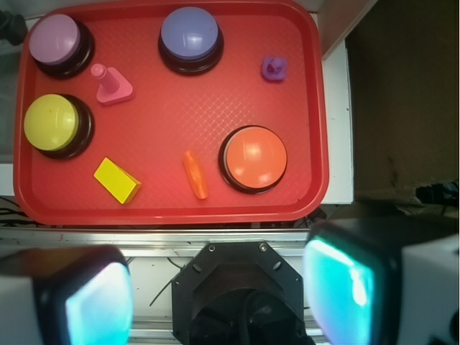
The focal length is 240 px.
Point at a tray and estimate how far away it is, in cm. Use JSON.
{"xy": [309, 107], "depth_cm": 31.5}
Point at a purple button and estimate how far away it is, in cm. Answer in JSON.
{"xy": [190, 39], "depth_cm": 28.3}
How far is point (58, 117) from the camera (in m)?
0.278
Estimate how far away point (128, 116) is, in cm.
31.0
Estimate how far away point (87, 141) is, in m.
0.300
